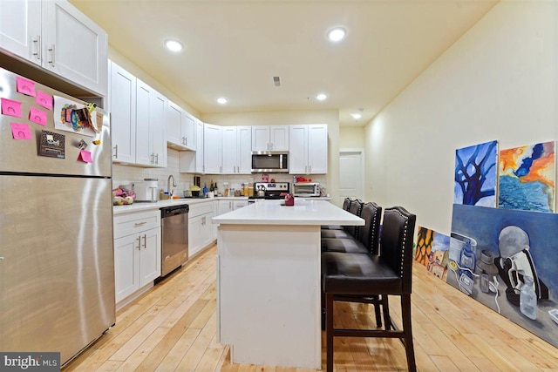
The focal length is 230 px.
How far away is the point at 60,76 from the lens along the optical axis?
1426 mm

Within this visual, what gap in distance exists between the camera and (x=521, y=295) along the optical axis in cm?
177

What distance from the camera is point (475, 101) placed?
2354 mm

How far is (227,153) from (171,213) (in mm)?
2240

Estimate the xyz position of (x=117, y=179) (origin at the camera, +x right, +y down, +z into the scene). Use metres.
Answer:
(-1.91, -0.08, 2.69)

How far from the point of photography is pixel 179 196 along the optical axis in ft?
13.1

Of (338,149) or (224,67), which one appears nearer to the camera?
(224,67)

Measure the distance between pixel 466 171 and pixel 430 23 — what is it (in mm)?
1557

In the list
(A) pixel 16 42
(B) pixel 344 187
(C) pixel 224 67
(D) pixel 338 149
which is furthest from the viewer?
(B) pixel 344 187

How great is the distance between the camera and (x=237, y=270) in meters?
1.40

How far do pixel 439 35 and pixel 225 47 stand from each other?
2.38 meters

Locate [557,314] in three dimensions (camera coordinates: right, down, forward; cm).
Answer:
(188, 87, 154)

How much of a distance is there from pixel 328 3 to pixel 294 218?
1978mm

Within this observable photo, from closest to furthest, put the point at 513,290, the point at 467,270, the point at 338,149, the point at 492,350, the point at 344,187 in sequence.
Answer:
the point at 492,350
the point at 513,290
the point at 467,270
the point at 338,149
the point at 344,187

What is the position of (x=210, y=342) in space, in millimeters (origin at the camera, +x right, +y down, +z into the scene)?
(-488, 1120, 1624)

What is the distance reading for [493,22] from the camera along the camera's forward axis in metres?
2.11

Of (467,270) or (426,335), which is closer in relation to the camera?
(426,335)

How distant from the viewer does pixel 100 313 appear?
160cm

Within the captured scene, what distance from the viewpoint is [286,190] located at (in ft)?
15.4

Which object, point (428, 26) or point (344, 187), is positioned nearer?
point (428, 26)

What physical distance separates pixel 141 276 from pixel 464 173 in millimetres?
3512

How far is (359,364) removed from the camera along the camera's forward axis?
141 cm

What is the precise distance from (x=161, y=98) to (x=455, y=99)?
12.1 feet
